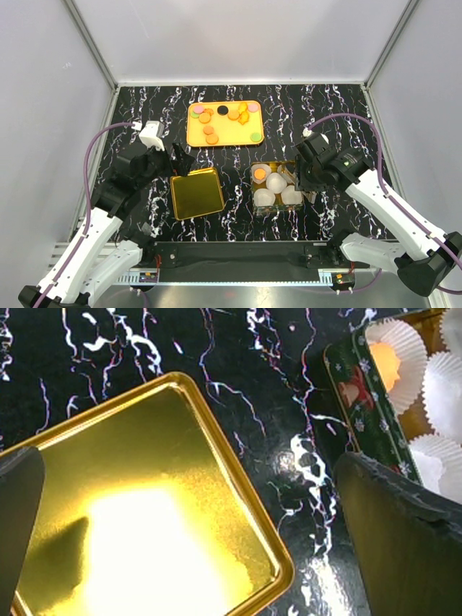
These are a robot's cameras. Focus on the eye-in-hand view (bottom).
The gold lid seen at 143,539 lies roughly 21.7 cm from the fingertips.
